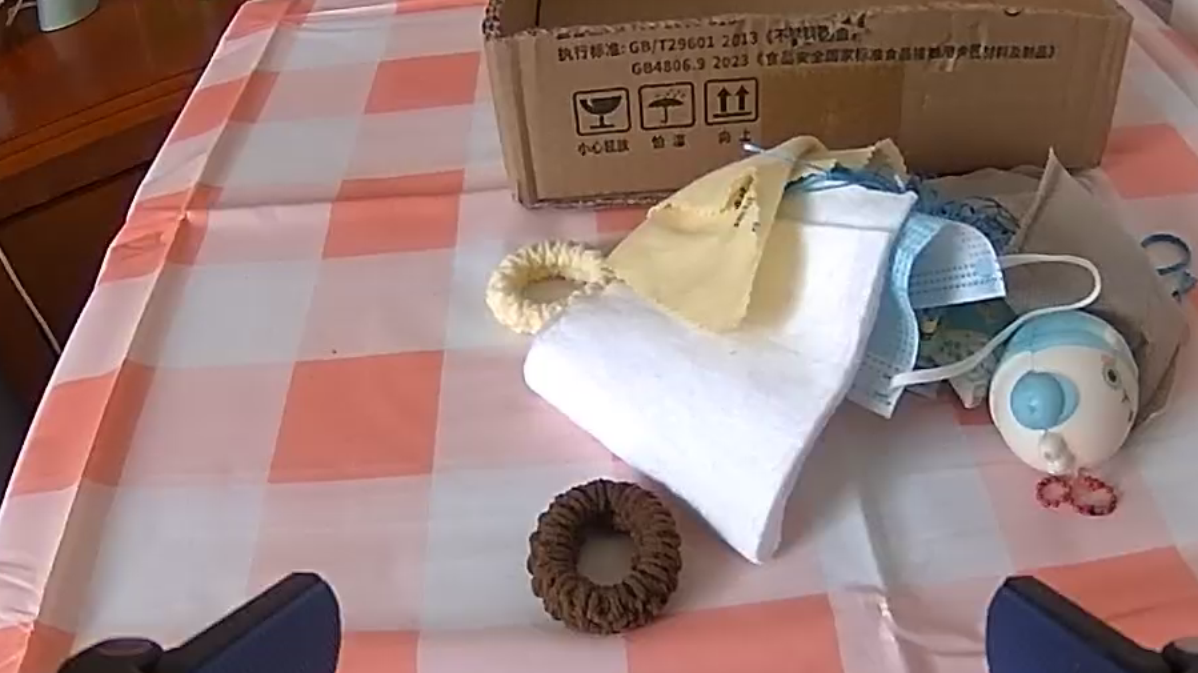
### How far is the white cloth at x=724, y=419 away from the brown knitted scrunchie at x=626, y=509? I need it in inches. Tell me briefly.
The distance is about 1.4 in.

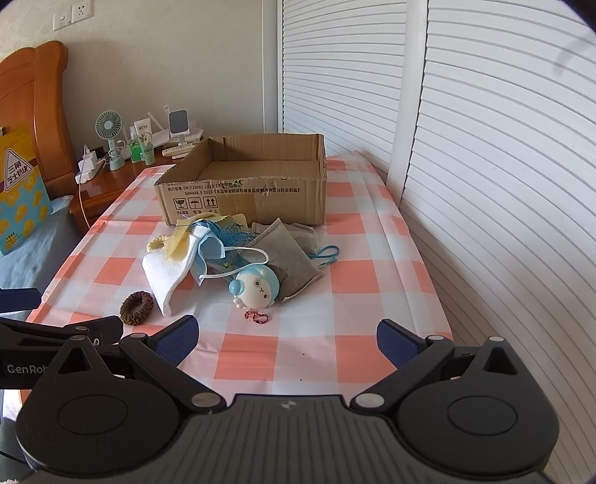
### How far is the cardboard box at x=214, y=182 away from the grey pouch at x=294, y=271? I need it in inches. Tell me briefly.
The distance is about 6.6 in.

